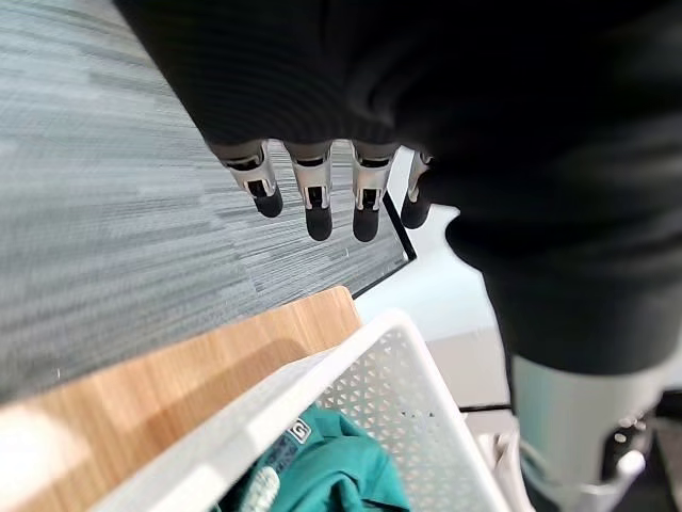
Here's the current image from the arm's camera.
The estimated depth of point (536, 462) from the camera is 7.4 cm.
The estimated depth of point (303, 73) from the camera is 5.8 cm.
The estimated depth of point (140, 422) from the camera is 19.4 cm.
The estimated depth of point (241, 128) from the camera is 7.5 cm.
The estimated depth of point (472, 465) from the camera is 27.6 cm.
